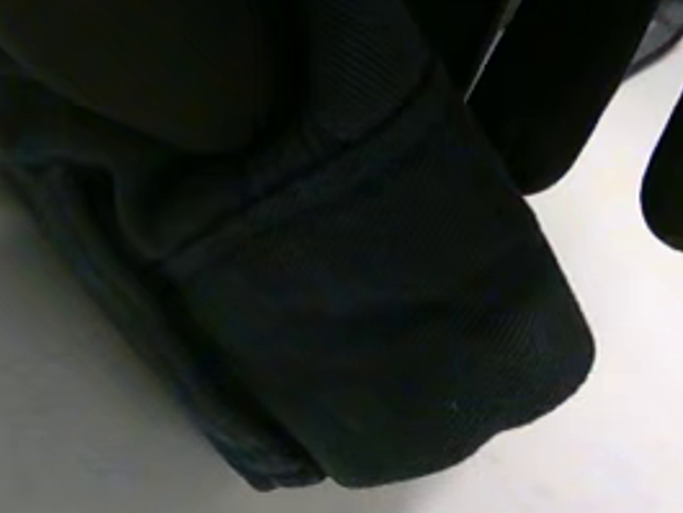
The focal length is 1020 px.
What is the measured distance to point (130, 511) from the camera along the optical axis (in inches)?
6.42

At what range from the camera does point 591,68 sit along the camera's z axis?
0.439 feet

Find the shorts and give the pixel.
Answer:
(354, 310)

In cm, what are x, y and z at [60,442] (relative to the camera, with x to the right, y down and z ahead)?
(-4.4, 2.9, 16.3)

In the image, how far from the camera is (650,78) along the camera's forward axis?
0.36m

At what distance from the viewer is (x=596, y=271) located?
0.27 metres

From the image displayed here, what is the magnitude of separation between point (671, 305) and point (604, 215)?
0.03 meters

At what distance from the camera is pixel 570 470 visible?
0.22 meters

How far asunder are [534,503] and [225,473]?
2.80 inches

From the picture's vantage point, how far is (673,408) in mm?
257

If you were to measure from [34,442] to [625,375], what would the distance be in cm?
15.1

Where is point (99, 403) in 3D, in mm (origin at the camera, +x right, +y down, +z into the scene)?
(-40, 24, 171)

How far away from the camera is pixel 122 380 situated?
0.575 ft

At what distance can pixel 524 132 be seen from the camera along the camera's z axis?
136 millimetres

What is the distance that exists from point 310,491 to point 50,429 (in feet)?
0.16
